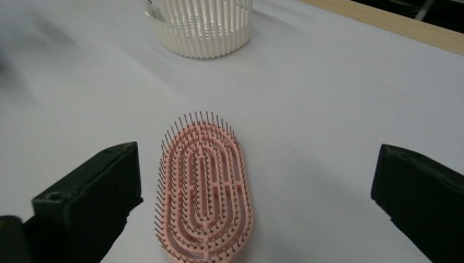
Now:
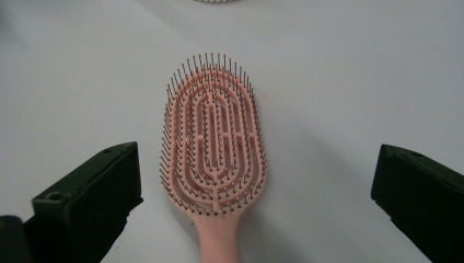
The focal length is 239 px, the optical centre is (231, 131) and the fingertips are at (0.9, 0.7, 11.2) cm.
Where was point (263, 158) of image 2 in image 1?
[249, 205]
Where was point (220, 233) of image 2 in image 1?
out of view
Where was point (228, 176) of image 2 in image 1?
[217, 226]
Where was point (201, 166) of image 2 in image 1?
[193, 216]
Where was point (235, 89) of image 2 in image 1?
[223, 141]
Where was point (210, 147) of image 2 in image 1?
[201, 197]
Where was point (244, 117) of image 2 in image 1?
[231, 167]
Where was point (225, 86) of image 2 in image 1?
[214, 138]
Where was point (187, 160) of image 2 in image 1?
[180, 212]
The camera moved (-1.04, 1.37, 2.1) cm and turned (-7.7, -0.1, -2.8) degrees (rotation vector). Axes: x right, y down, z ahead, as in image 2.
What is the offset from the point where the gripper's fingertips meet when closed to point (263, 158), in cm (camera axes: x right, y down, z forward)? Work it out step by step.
In image 1: (249, 205)
Lens distortion: small
Without the rotation = (249, 205) rotated by (7.7, 0.1, 2.8) degrees = (246, 172)
Parallax in x = 246 - 263 = -17 px
Pixels from centre = 246 - 231 = 15 px
Depth = (focal length × move right - pixels from centre × move ahead) / parallax = (239 × (-1.04) - 15 × 2.1) / (-17) = (-248.56 - 31.5) / (-17) = -280.06 / (-17) = 16.5 cm
Right of the camera = (x - centre x) × depth / focal length = (263 - 231) × 16.5 / 239 = 2.2 cm
Down from the camera = (y - centre y) × depth / focal length = (158 - 131) × 16.5 / 239 = 1.9 cm
From the fingertips = (right, down, depth) - fingertips = (2.2, 1.9, 16.5) - (0.9, 0.7, 11.2) = (1.3, 1.2, 5.3) cm
If I closed now, would that point be between the fingertips? no
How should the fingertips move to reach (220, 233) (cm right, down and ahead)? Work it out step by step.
In image 1: out of view, so can't triangulate
Depth by eye ≈ 13.4 cm
Right of the camera = (x - centre x) × depth / focal length = (220 - 231) × 13.4 / 239 = -0.6 cm
Down from the camera = (y - centre y) × depth / focal length = (233 - 131) × 13.4 / 239 = 5.7 cm
From the fingertips = (right, down, depth) - fingertips = (-0.6, 5.7, 13.4) - (0.9, 0.7, 11.2) = (-1.5, 5.0, 2.2) cm
If I closed now, would that point be between the fingertips? no
